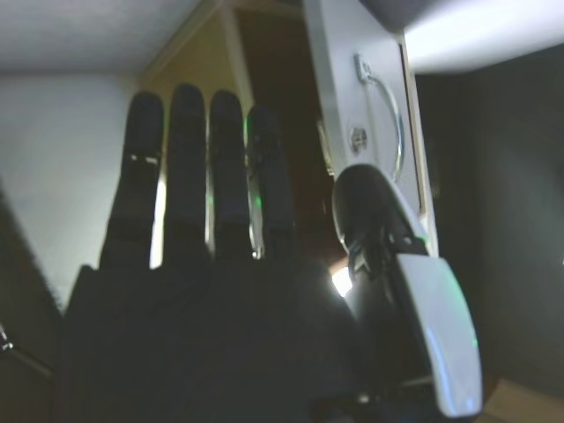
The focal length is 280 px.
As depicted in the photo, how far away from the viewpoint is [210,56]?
0.766ft

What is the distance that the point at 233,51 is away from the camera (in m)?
0.21

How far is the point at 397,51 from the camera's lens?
1.157 ft

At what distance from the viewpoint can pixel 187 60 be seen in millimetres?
259
